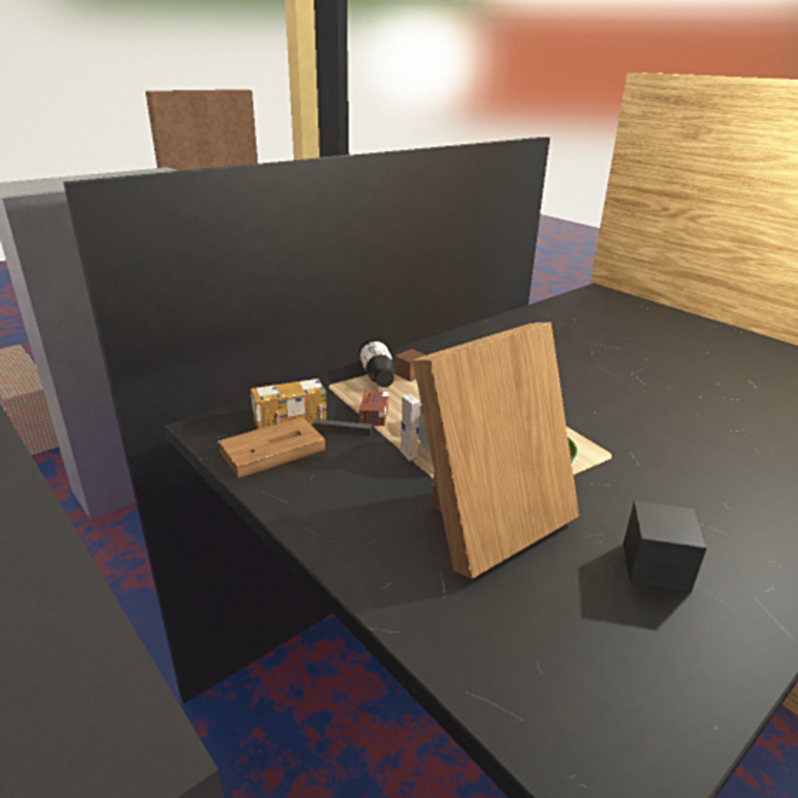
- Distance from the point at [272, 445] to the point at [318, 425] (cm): 9
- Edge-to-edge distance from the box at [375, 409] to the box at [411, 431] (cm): 7
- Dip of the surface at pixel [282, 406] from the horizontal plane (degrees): 90
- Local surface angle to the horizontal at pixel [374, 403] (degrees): 2
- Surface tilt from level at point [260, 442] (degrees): 0
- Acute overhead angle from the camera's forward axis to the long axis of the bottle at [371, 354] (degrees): 13
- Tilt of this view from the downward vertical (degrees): 61
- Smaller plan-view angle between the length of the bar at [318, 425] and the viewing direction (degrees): 82
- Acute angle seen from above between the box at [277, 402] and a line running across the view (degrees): 21
